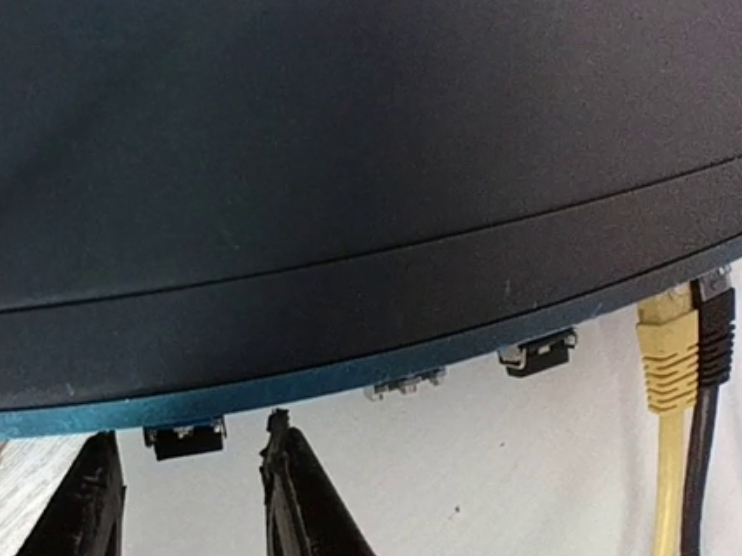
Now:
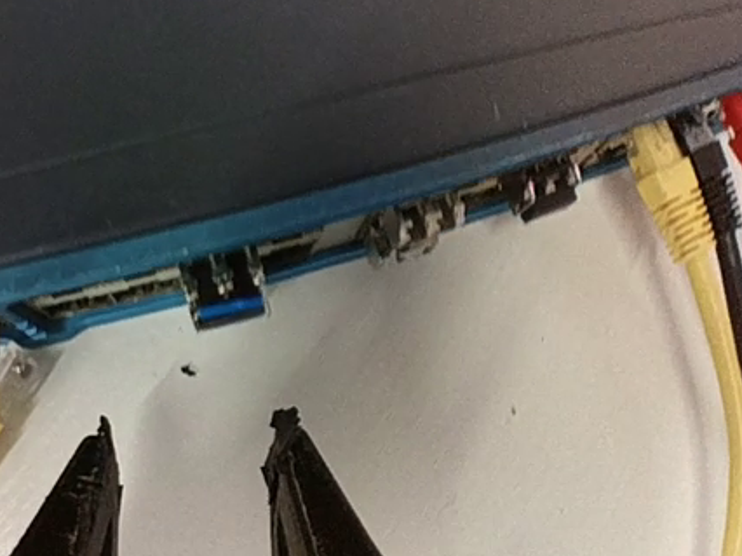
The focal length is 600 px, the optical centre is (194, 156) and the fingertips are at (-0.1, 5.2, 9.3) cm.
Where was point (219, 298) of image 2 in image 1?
[177, 442]
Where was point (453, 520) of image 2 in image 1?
out of view
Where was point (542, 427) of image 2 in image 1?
[482, 523]
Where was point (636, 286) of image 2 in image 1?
[609, 401]
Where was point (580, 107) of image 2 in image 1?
[597, 281]
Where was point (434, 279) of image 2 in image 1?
[403, 403]
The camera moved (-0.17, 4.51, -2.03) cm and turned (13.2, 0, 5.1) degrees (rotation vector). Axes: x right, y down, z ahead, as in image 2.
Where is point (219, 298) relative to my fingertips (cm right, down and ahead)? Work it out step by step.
Same point in image 1: (177, 442)
Lens distortion: large, but it has little effect on this depth
Corrected for the turn = (177, 442) rotated by (-13.2, 0, -5.1) degrees = (211, 637)
Shift in y = 637 - 298 = 339 px
Pixels from centre = 637 - 156 = 481 px
Depth = (focal length * move down - pixels from centre * move ahead) / shift = (600 * 4.51 - 481 * (-2.03)) / 339 = (2706 - (-976.43)) / 339 = 3682.43 / 339 = 10.9 cm
Right of the camera = (x - centre x) * depth / focal length = (219 - 194) * 10.9 / 600 = 0.5 cm
Down from the camera = (y - centre y) * depth / focal length = (298 - 156) * 10.9 / 600 = 2.6 cm
From the fingertips = (right, down, depth) - fingertips = (0.5, 2.6, 10.9) - (-0.1, 5.2, 9.3) = (0.6, -2.6, 1.6) cm
Would the fingertips close on that exact spot? no
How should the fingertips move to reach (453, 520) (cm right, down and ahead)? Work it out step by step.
Same point in image 1: out of view, so can't triangulate
Depth ~ 10.5 cm
Right of the camera ~ 5.6 cm
Down from the camera ~ 7.9 cm
From the fingertips = (right, down, depth) - fingertips = (5.6, 7.9, 10.5) - (-0.1, 5.2, 9.3) = (5.7, 2.7, 1.2) cm
Would the fingertips close on that exact spot? no
